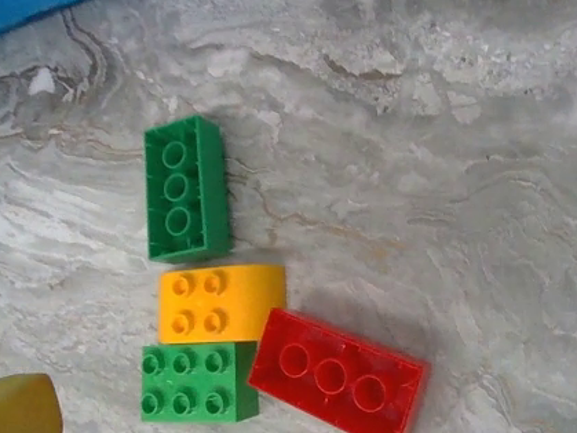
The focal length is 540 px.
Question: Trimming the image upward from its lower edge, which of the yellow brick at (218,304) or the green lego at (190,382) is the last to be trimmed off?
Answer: the yellow brick

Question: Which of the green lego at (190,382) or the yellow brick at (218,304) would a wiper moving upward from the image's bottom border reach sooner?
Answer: the green lego

